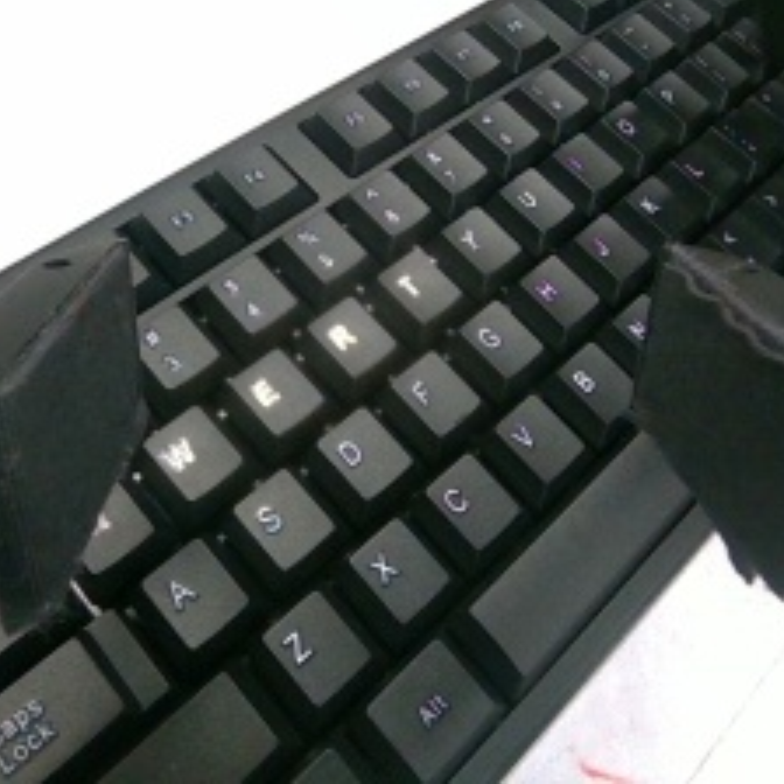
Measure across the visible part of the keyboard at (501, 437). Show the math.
True size ≈ 12.8 cm
Endpoints: (312, 103), (616, 639)
Apparent size = √((616 - 312)² + (639 - 103)²) = 616 px
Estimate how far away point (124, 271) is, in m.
0.102
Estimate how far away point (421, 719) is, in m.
0.120
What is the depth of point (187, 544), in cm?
13.0
